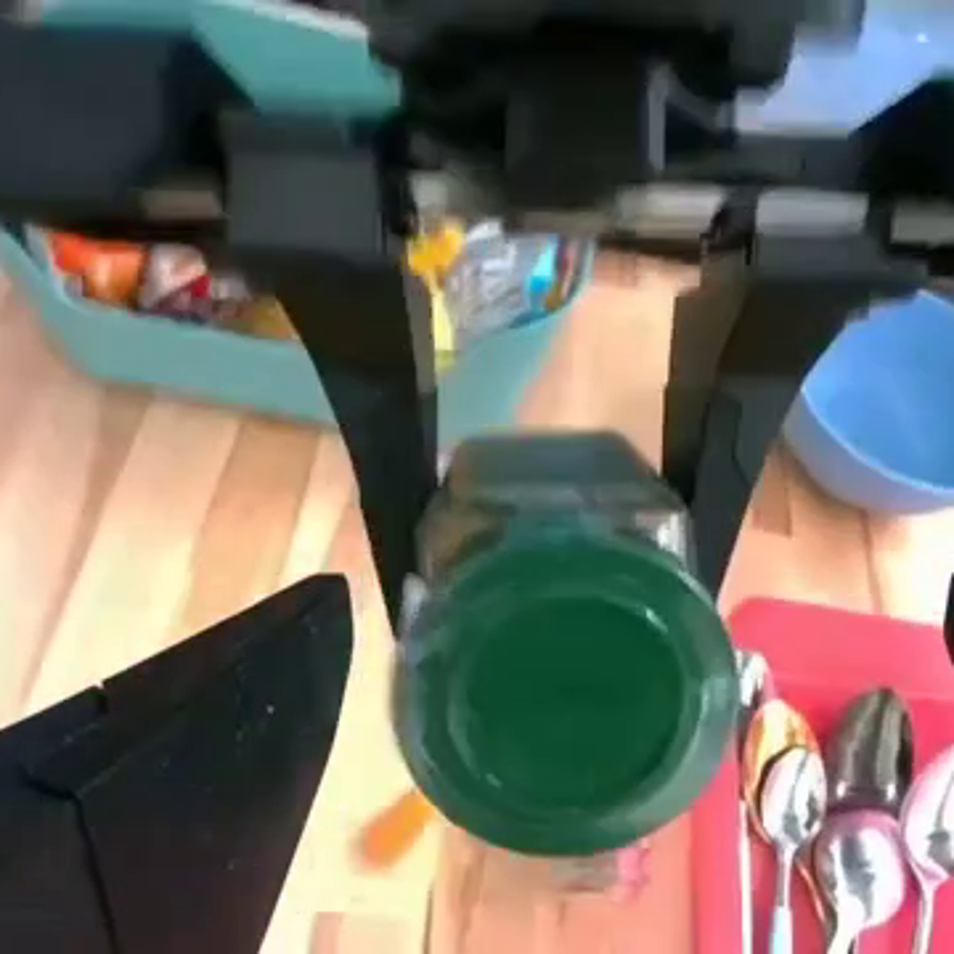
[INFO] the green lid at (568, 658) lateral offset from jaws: left 13 millimetres
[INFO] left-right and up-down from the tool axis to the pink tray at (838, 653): right 108 millimetres; down 171 millimetres
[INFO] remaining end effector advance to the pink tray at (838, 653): 261 millimetres
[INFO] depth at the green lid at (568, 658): 107 millimetres
